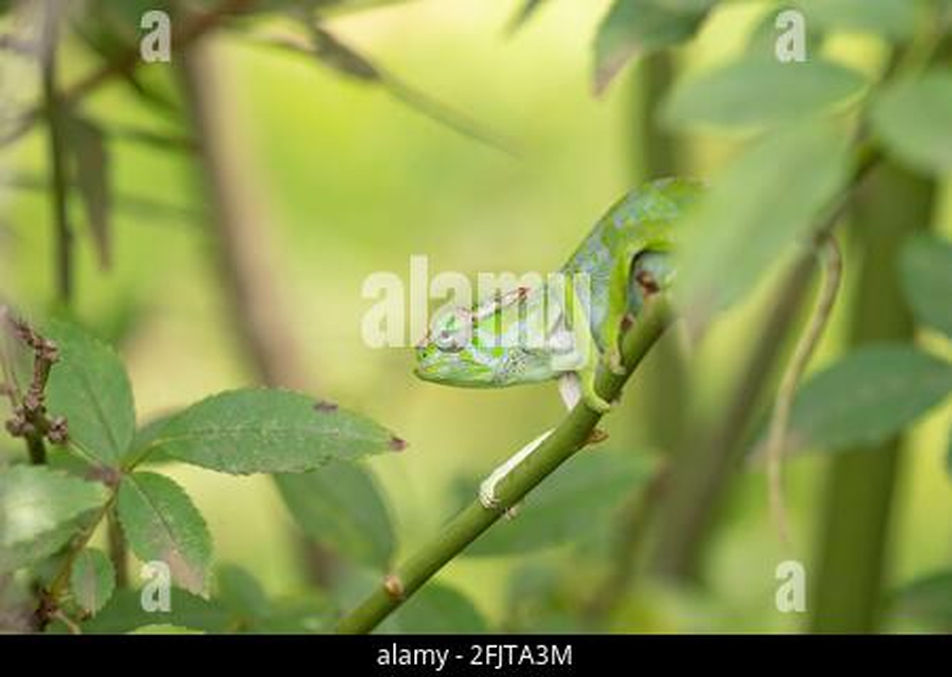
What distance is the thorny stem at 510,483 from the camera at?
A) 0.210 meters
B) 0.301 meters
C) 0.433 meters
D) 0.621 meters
C
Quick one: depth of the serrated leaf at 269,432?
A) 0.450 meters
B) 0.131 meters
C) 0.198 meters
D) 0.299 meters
A
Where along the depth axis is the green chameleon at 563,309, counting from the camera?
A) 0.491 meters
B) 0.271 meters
A
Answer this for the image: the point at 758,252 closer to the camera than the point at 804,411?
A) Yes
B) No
A
